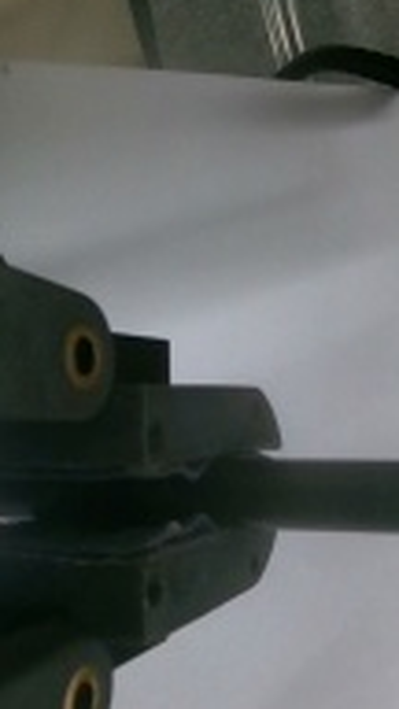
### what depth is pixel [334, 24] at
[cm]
Looks like 143.8 cm.

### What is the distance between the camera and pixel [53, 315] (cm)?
It's 6.9 cm away.

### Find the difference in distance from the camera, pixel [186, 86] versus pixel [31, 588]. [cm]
Around 16.0 cm deeper.

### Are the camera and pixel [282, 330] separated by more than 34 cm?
nope

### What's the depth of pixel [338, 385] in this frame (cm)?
I'd estimate 27.1 cm.

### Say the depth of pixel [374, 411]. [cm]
About 28.5 cm.

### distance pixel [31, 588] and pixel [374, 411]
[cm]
My estimate is 22.1 cm.

